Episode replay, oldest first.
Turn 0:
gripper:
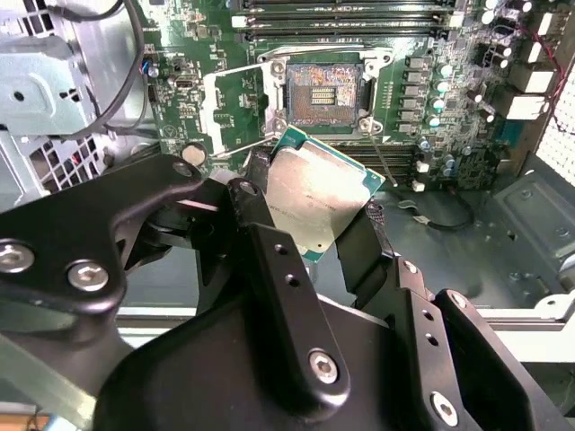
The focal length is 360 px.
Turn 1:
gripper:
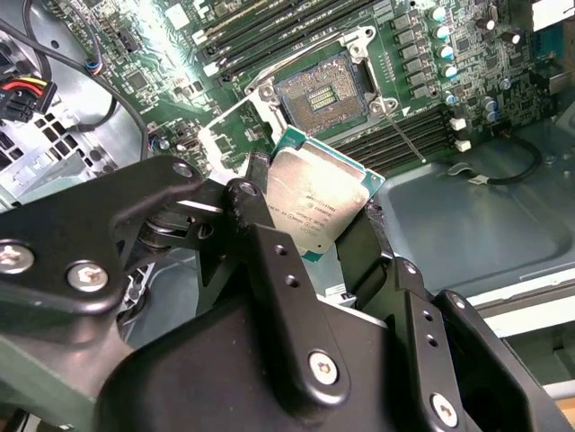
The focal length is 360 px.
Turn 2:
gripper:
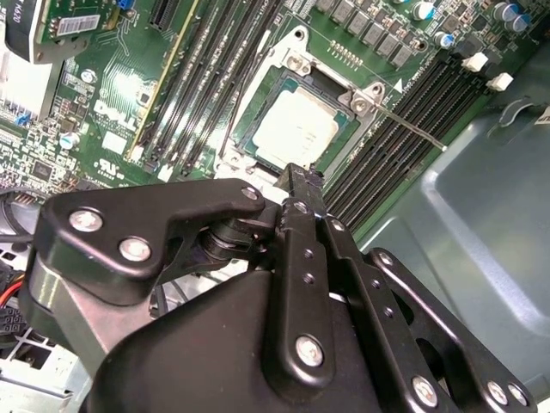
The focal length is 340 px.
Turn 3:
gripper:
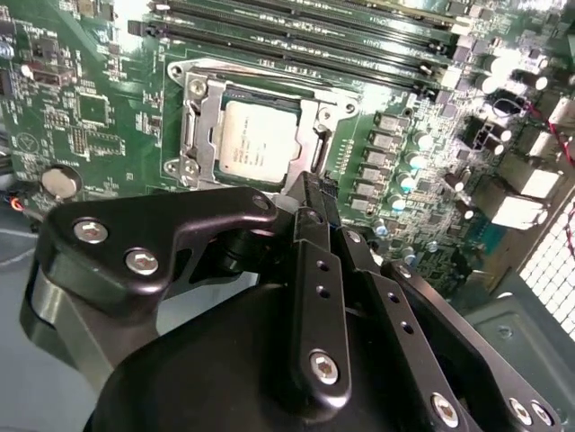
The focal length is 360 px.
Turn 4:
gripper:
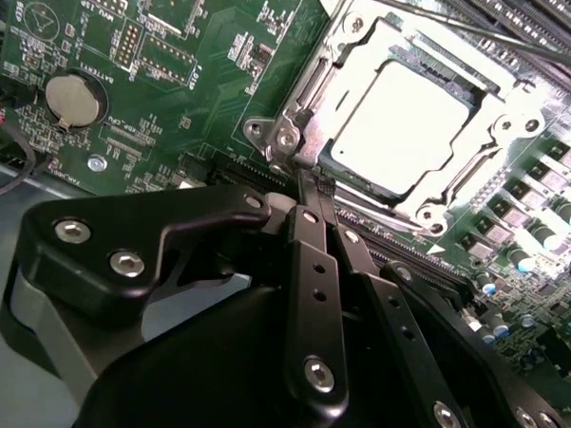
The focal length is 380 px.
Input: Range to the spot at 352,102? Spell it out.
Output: Fourteen centimetres.
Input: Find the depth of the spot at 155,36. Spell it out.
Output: Thirteen centimetres.
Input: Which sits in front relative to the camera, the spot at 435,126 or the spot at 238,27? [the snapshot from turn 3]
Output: The spot at 238,27.
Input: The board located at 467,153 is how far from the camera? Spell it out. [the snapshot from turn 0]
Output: Thirty-one centimetres.
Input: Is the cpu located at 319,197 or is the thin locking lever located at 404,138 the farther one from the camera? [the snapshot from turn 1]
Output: The thin locking lever.
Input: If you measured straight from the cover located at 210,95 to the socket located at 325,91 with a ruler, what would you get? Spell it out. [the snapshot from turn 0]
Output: Nine centimetres.
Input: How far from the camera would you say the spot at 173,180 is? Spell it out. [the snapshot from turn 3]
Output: Twenty-two centimetres.
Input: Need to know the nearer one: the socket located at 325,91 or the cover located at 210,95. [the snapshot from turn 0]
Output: The cover.
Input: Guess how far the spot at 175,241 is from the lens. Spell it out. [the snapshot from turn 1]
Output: Ten centimetres.
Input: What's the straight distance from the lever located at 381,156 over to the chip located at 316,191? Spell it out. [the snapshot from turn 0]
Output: Nineteen centimetres.
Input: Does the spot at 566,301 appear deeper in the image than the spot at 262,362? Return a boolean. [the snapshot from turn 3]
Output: True
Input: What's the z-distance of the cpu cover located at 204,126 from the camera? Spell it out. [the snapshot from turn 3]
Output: Nineteen centimetres.
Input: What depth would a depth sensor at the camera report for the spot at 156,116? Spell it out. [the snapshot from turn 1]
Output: Twenty-nine centimetres.
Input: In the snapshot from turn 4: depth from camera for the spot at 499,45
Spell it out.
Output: Thirteen centimetres.
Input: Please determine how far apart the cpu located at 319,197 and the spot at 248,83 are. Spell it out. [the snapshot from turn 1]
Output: Sixteen centimetres.
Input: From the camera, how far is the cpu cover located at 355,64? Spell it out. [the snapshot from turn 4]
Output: Thirteen centimetres.
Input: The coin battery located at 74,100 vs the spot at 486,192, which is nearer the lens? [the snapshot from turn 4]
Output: The coin battery located at 74,100.
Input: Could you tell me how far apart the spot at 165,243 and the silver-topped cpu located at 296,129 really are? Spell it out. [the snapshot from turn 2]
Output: Fifteen centimetres.
